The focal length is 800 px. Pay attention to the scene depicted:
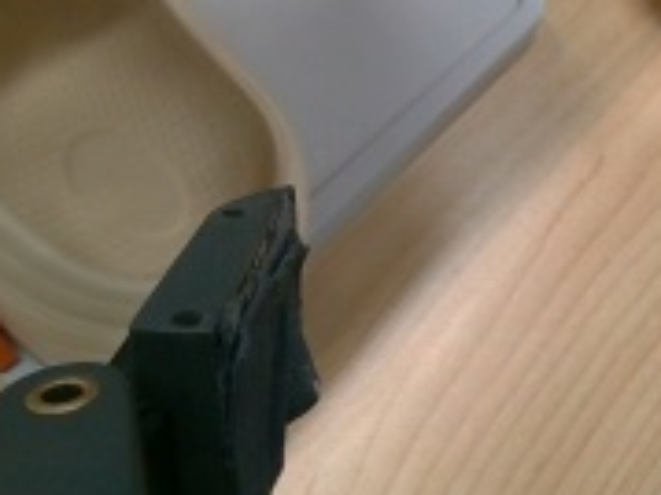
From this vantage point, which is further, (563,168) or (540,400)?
(563,168)

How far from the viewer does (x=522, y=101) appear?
0.988 ft

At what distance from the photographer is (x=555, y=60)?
0.313 metres

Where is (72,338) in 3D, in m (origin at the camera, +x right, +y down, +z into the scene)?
(-0.060, 0.021, 0.197)

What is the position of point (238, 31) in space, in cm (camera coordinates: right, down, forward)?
(-3.2, -7.8, 29.4)

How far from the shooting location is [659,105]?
0.306 m

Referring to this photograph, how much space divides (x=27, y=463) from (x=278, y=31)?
0.250 meters

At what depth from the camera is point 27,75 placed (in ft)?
0.779

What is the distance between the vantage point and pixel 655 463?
0.235 meters

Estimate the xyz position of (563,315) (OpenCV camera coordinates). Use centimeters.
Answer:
(7.7, 2.2, 25.7)

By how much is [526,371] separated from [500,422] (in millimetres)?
19

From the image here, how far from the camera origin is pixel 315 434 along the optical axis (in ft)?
0.764

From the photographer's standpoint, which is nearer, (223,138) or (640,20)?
(223,138)

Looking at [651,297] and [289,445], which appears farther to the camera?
[651,297]

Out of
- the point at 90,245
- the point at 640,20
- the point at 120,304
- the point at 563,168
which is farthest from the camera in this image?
the point at 640,20

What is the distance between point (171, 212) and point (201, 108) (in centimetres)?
3.0

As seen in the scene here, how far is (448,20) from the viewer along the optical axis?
304 millimetres

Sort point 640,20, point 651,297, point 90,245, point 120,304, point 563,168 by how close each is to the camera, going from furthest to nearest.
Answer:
point 640,20 → point 563,168 → point 651,297 → point 90,245 → point 120,304

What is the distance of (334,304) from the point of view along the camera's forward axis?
0.254m

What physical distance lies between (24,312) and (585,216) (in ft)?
0.599

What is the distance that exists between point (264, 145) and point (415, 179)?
0.084m

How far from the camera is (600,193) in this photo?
28.2 cm

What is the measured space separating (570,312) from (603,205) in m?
0.047
